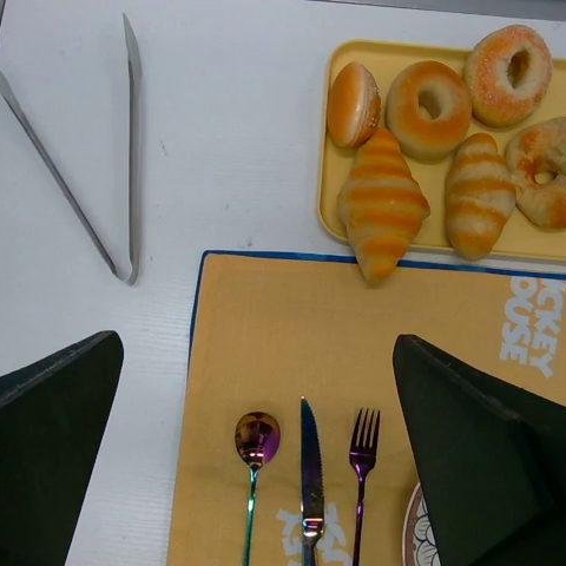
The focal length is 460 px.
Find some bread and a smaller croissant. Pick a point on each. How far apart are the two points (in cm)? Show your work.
Bread: pixel (354, 105), depth ≈ 42.6 cm
Smaller croissant: pixel (382, 206), depth ≈ 39.8 cm
Offset across the image ≈ 10.1 cm
Depth offset = 42.6 - 39.8 = 2.8 cm
Distance = sqrt(offset across the image^2 + depth offset^2) = sqrt(10.1^2 + 2.8^2) = 10.5 cm
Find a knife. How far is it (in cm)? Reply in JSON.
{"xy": [311, 486], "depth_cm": 40.2}
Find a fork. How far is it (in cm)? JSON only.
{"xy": [364, 441], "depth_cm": 40.9}
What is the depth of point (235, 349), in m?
0.426
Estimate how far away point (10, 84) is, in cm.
47.9
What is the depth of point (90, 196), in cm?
45.6
